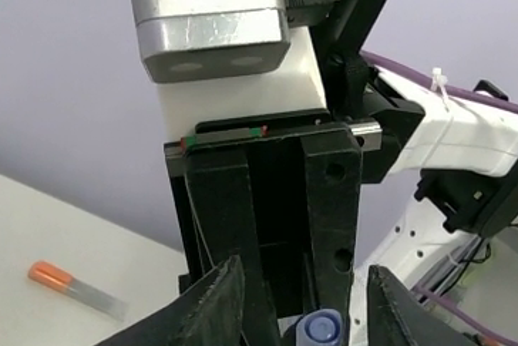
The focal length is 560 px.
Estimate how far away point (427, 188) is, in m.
0.549
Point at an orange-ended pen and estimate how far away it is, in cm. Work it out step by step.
Position in the image: (41, 272)
Edge pixels: (32, 267), (126, 311)
Size in the image = sqrt((126 - 32)**2 + (311 - 267)**2) = 104 px
Real size ~ 11.9 cm
Depth = focal length * real size / size in the image = 560 * 11.9 / 104 = 64.1 cm
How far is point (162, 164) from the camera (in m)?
0.821
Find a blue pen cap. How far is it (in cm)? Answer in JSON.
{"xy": [320, 332], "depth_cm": 14.3}
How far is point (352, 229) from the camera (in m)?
0.202
